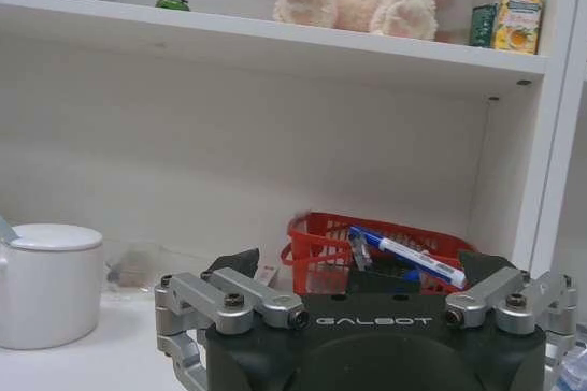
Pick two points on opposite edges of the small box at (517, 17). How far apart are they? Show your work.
Actual size ≈ 4.4 cm
Endpoints: (497, 15), (539, 21)
Apparent size = √((539 − 497)² + (21 − 15)²) = 42 px
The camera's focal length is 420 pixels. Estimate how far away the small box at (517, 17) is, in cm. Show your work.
Distance from the camera = focal length × actual size ÷ apparent size = 420 × 4.4 ÷ 42 = 44.0 cm
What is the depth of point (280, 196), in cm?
69.0
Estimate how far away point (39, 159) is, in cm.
73.7
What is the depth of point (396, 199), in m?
0.670
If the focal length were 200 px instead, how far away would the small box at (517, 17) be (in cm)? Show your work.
Distance from the camera = focal length × actual size ÷ apparent size = 200 × 4.4 ÷ 42 = 21.0 cm
